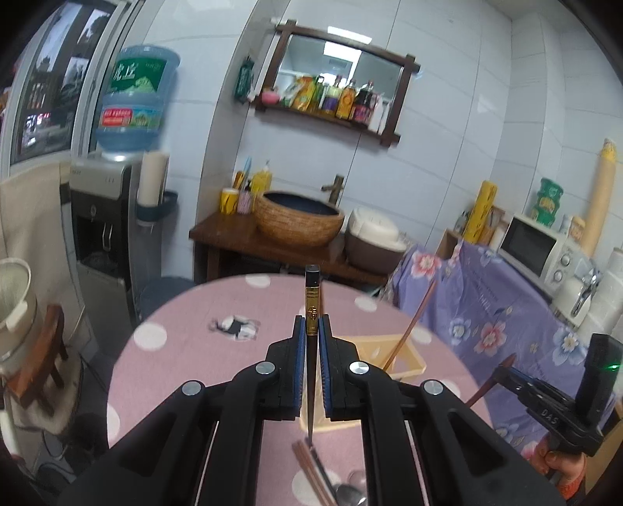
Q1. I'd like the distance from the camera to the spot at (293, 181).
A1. around 46.9 in

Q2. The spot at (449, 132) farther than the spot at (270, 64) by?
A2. around 6.3 in

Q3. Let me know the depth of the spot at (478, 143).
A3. around 41.6 in

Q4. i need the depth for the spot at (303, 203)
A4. around 44.9 in

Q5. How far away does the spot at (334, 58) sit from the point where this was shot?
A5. around 35.6 in

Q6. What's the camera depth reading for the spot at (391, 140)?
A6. around 41.4 in

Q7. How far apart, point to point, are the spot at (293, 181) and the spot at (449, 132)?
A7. around 37.1 in

